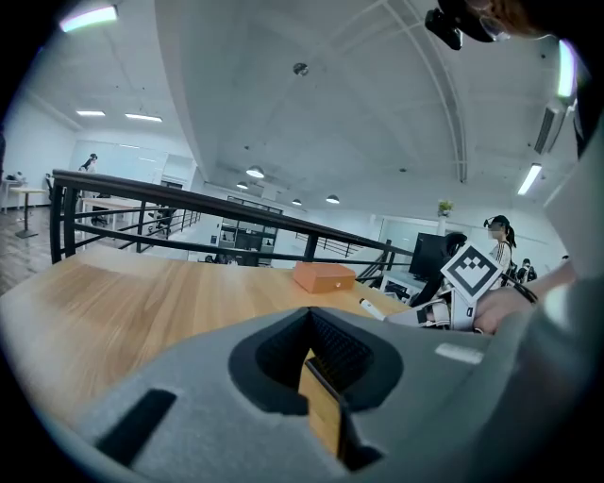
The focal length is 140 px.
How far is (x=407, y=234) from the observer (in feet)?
17.089

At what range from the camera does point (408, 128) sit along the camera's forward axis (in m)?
2.220

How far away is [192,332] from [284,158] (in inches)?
204.80

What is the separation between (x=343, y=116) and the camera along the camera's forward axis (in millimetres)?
2443

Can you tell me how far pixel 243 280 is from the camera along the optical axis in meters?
0.453

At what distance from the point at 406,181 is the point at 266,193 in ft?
18.626

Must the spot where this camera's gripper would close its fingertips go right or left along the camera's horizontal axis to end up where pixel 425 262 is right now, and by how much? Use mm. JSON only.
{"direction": "right", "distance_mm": 1255}

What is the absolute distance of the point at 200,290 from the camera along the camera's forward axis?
0.320 meters

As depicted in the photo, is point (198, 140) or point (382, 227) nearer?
point (198, 140)

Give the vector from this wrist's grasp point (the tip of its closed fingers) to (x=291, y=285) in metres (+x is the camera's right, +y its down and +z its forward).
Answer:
(-0.066, 0.124, 0.413)

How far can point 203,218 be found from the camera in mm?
5532

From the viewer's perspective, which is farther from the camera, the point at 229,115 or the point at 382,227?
the point at 382,227

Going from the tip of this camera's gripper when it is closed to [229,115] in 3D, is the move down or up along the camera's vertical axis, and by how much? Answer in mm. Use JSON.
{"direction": "up", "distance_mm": 3045}

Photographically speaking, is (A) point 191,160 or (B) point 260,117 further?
(A) point 191,160

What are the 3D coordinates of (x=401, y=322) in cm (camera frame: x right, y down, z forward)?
(14.8, 13.0, 17.9)

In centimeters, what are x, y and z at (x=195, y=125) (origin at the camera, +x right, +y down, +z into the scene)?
(-188.9, -193.1, 168.1)

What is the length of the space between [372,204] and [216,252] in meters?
5.997

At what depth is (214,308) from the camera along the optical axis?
27.4 cm

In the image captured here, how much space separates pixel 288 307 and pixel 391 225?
6.693 meters

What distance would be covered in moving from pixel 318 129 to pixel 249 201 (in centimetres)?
490.8

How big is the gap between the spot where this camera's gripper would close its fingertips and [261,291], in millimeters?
358

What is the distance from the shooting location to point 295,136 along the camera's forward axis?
10.920ft

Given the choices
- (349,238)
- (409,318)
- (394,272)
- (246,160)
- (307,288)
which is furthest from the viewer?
(246,160)

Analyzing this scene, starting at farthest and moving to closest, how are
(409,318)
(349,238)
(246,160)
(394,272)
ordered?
(246,160) → (394,272) → (349,238) → (409,318)

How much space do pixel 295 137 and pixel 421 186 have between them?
173.21 inches

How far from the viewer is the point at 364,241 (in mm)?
1226

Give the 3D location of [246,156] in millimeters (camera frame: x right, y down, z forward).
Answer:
(-2114, -2935, 4437)
